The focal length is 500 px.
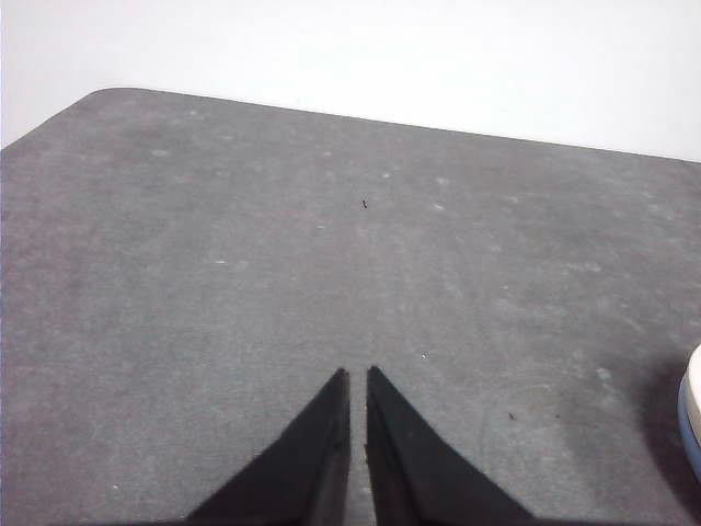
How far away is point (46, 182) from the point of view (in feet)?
1.411

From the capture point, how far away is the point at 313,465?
80 millimetres

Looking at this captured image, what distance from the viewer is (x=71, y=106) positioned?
0.594 meters

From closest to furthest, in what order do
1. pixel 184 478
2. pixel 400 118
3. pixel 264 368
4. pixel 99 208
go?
pixel 184 478 → pixel 264 368 → pixel 99 208 → pixel 400 118

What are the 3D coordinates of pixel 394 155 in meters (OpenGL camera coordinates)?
(0.045, 0.134, -0.614)

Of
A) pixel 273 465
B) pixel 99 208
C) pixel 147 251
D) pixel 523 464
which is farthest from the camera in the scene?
pixel 99 208

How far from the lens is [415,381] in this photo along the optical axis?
0.961 ft

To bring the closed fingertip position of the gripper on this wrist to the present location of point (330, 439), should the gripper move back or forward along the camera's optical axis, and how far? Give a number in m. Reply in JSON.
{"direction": "back", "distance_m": 0.035}

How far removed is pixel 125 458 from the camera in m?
0.227

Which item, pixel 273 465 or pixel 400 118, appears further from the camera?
pixel 400 118

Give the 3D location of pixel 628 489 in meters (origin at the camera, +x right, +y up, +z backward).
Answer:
(0.135, -0.114, -0.251)

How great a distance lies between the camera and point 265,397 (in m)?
0.268

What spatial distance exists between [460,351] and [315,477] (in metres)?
0.256

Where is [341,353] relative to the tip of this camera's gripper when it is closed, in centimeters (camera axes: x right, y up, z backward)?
(-1.2, -2.5, -18.1)

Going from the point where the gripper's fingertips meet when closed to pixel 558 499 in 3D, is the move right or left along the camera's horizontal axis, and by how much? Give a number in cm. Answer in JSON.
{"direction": "right", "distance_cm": 9.5}

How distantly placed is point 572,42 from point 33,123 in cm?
75.6

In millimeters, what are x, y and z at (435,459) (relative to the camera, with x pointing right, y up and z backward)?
(12, -32, -80)

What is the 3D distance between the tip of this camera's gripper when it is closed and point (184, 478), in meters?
0.144

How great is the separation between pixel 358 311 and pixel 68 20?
58.6cm

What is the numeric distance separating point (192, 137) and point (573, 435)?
483 mm

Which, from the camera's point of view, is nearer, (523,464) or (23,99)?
(523,464)

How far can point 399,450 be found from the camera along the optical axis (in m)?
0.083

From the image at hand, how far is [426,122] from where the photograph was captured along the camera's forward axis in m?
0.733

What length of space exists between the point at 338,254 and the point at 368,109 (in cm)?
38.6

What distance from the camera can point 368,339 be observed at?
31.8 cm

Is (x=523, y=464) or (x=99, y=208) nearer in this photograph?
(x=523, y=464)

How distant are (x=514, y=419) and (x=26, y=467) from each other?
24.0cm
